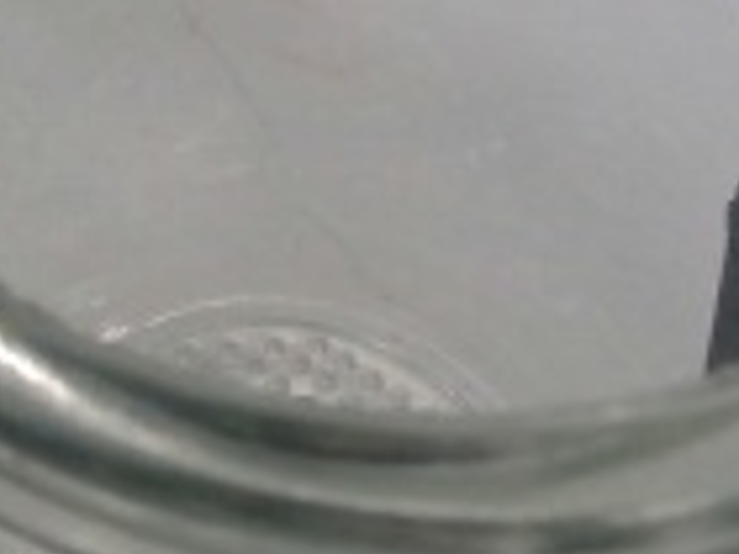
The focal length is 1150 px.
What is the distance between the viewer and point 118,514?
0.202 ft

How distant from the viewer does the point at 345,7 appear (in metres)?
0.262

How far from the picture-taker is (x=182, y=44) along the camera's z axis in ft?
0.806

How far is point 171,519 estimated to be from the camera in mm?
61

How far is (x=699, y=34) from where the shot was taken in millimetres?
269

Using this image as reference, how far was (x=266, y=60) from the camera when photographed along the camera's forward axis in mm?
249

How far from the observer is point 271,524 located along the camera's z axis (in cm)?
6.1

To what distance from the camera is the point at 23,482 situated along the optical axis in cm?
6.2

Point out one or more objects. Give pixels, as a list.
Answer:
- clear glass jar (409, 145)
